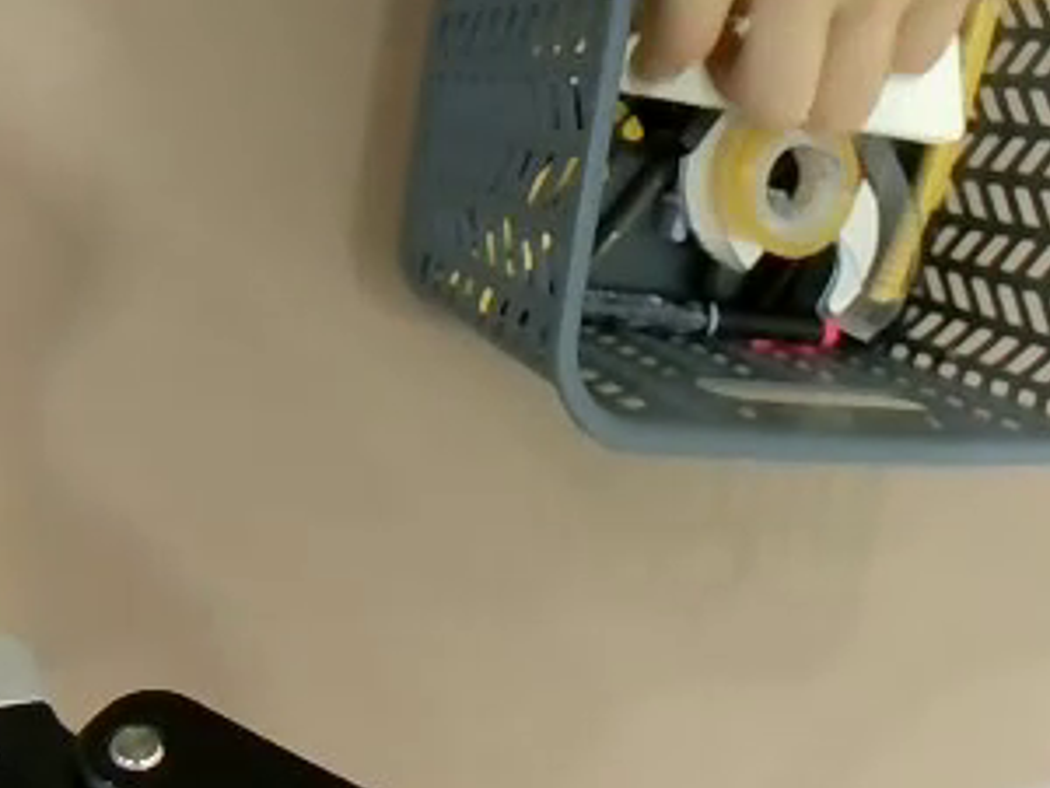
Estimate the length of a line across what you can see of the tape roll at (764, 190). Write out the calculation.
True size ≈ 5.1 cm
Opposite edges: (684, 187), (847, 211)
Size in the image = √((847 − 684)² + (211 − 187)²) = 165 px
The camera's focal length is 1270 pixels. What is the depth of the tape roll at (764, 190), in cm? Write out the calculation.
Depth = focal length × true size / size in the image = 1270 × 5.1 / 165 = 39.3 cm
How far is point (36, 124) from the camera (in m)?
0.362
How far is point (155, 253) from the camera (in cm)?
36.9
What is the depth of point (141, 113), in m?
0.363
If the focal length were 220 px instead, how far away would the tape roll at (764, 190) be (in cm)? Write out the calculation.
Depth = focal length × true size / size in the image = 220 × 5.1 / 165 = 6.8 cm
